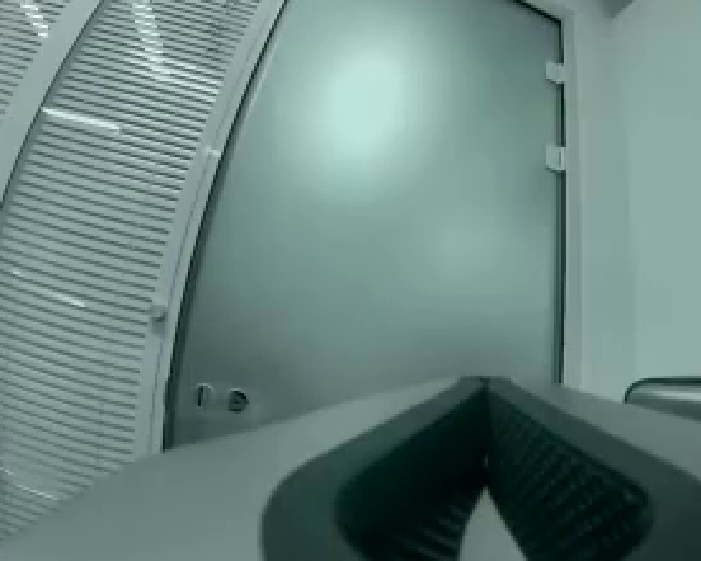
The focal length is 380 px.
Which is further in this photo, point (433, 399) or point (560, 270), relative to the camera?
point (560, 270)

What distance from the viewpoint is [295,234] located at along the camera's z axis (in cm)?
77.7

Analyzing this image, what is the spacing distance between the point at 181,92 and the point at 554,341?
0.989 meters

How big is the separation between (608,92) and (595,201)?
0.393 m

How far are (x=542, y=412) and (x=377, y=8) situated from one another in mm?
1021

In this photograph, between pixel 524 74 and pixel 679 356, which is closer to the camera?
pixel 679 356

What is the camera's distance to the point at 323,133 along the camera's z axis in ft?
2.604

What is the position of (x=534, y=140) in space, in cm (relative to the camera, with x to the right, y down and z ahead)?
(46.5, -35.9, 86.4)

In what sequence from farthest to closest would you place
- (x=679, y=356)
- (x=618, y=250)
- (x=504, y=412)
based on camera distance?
(x=618, y=250), (x=679, y=356), (x=504, y=412)

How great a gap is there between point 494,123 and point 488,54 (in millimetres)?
217

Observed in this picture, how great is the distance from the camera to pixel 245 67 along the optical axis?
29.97 inches

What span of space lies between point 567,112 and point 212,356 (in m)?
1.041

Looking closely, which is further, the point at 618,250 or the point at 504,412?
the point at 618,250

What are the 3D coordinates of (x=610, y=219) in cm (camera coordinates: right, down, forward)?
(67.4, -14.0, 83.9)

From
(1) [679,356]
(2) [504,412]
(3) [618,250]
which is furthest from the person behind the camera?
(3) [618,250]

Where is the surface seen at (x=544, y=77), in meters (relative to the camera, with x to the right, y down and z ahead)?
(0.528, -0.577, 0.884)

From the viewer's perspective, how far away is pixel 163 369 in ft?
2.353

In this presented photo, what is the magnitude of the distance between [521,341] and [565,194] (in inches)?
15.64

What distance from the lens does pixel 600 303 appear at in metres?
0.813

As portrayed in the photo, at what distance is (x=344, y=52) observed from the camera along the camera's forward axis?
2.649 ft

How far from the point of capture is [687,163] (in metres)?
0.647

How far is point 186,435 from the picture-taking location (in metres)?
0.730

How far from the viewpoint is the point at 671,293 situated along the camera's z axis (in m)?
0.695
